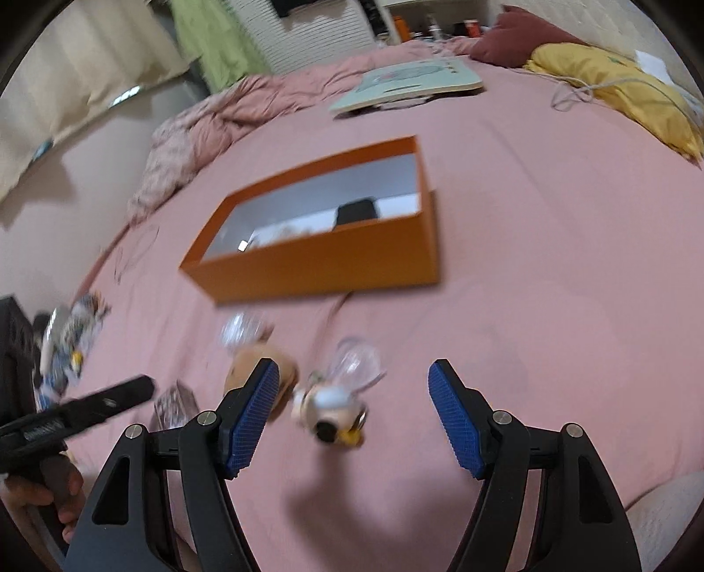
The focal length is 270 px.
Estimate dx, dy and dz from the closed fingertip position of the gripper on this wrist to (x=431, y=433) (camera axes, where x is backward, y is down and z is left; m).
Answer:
(-0.003, 0.041, -0.044)

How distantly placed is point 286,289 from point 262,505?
0.172 metres

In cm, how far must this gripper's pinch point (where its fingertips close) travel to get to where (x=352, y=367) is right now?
4.7

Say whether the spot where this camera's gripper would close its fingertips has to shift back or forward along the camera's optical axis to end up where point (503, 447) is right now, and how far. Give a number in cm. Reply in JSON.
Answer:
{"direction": "back", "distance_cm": 7.1}

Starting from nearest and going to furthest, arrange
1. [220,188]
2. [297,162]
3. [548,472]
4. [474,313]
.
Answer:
[548,472] < [474,313] < [297,162] < [220,188]

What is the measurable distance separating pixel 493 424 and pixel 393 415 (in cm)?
8.9

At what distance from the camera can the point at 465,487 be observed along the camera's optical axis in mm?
106

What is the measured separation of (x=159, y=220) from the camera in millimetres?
679

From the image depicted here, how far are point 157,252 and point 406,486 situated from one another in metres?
0.643

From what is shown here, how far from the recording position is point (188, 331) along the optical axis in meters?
0.275

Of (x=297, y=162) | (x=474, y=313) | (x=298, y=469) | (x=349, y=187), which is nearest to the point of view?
(x=298, y=469)

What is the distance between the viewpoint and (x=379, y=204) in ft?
0.902

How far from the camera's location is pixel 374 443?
0.141m

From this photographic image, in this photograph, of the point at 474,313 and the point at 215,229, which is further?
the point at 215,229

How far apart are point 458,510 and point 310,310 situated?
18.2 centimetres

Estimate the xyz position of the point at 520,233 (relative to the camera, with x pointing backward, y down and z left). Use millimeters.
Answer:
(-188, -50, -139)

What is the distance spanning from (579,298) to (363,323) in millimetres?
160

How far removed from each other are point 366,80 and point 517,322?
35.72 inches

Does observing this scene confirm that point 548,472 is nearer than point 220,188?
Yes

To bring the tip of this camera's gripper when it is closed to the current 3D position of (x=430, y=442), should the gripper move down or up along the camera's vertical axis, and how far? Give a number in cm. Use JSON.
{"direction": "down", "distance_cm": 4.6}

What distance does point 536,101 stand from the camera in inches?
13.10

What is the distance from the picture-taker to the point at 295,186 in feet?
0.923

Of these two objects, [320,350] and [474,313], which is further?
[320,350]

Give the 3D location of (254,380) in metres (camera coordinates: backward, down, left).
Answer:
(-0.093, 0.032, 0.036)

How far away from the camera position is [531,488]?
0.292 feet

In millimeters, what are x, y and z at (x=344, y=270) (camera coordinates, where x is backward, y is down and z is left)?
(-194, -17, 5)

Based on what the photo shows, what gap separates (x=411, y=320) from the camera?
0.603 ft
